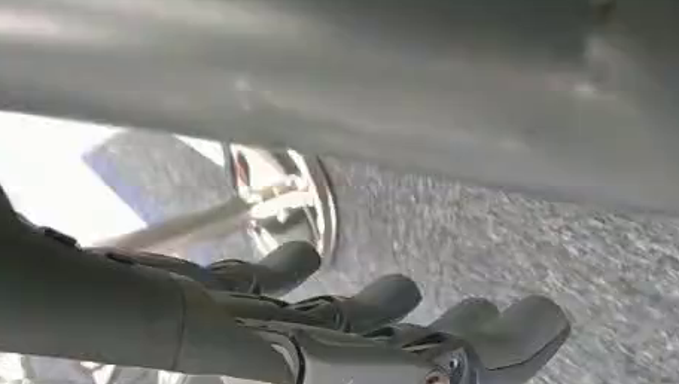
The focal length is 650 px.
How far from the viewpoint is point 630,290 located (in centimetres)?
76.3

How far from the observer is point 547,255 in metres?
0.848

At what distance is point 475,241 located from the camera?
946 millimetres

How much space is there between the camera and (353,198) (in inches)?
45.49

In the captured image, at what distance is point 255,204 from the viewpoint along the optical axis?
128.0 centimetres

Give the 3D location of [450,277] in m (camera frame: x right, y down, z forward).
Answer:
(0.177, 0.134, 1.023)

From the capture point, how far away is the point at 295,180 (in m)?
1.255

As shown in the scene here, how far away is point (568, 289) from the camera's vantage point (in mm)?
840

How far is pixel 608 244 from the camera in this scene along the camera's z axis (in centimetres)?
76.4

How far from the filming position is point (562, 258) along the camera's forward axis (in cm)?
82.8
